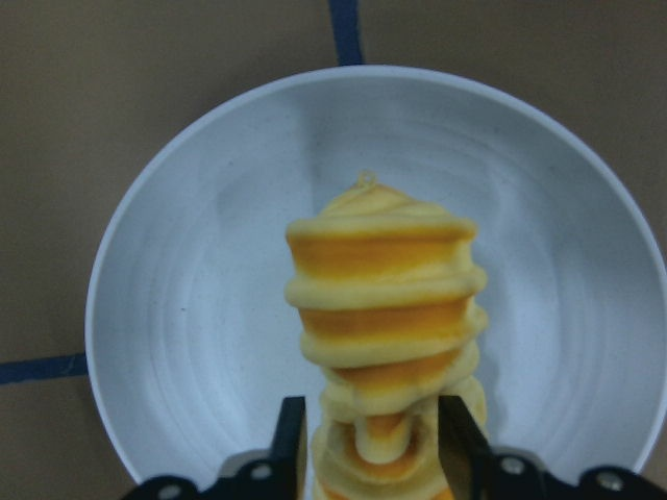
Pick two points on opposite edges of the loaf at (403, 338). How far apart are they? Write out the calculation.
Real span: about 5.4 cm
Edge pixels: (300, 338), (476, 338)
Span in the image = 476 - 300 = 176 px
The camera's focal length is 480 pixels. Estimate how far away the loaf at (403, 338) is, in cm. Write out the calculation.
Depth = focal length * real span / span in the image = 480 * 5.4 / 176 = 14.7 cm
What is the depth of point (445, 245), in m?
0.14
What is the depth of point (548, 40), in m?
0.16
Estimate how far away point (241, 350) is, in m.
0.20
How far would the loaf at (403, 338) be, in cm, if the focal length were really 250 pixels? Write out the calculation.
Depth = focal length * real span / span in the image = 250 * 5.4 / 176 = 7.7 cm
